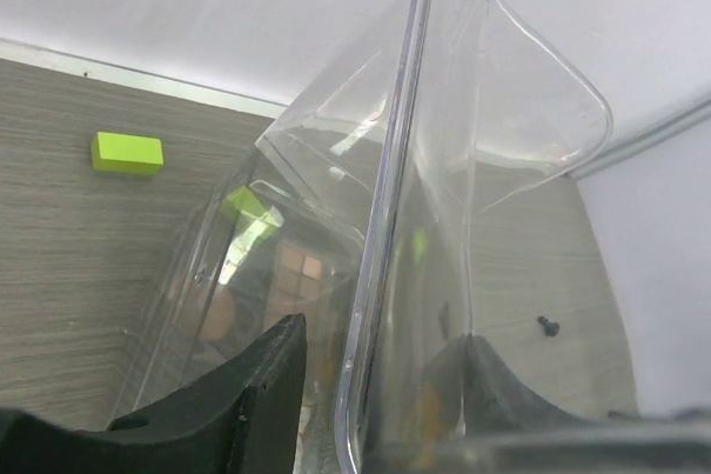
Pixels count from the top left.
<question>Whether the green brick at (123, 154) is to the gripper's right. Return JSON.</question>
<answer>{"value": false}</answer>
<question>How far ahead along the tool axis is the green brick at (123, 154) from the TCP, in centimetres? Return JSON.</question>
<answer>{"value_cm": 25.4}</answer>
